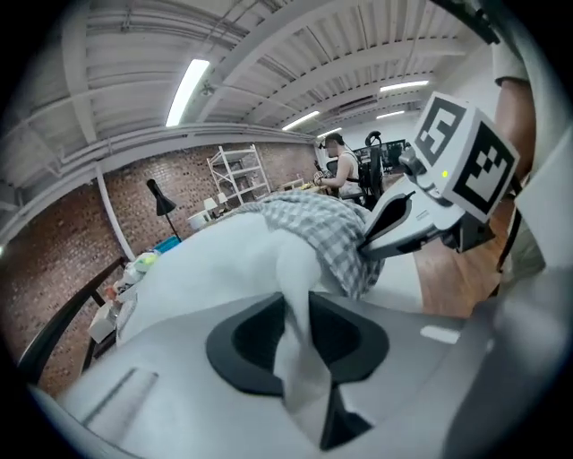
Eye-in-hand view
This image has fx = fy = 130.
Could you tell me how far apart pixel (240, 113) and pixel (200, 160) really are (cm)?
roughly 160cm

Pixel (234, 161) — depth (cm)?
roughly 315cm

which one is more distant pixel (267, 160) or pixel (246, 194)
pixel (267, 160)

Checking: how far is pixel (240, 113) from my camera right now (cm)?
roughly 272cm

